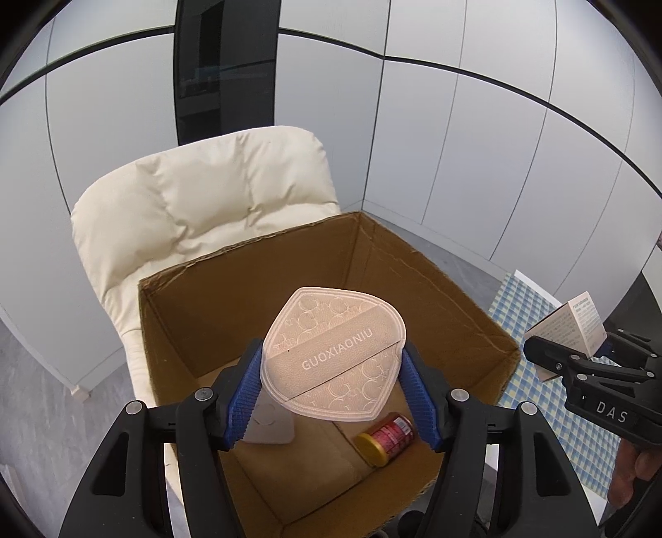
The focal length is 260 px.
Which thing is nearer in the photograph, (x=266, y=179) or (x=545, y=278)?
(x=266, y=179)

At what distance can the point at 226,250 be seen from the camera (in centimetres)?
25.1

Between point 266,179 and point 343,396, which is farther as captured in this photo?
point 266,179

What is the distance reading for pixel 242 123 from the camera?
0.697 m

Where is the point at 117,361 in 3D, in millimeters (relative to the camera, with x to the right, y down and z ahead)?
(-829, 323, 698)

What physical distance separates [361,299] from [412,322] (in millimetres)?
242

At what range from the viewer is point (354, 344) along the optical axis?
0.107 metres

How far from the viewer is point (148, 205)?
31.8 centimetres

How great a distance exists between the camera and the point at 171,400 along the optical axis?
0.523ft

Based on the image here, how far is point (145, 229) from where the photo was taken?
31.6 centimetres

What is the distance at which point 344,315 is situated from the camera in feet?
0.376

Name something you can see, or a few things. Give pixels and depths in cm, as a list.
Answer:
- puff (335, 352): 10.5 cm
- cardboard box (431, 269): 27.8 cm

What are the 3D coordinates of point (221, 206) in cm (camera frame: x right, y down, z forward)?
(-19.4, -13.1, 41.6)

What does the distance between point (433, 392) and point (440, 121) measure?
1387mm

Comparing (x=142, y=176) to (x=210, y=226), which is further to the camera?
(x=210, y=226)

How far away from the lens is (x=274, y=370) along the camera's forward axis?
102 mm

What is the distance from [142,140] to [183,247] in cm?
40.7

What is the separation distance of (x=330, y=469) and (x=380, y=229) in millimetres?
329
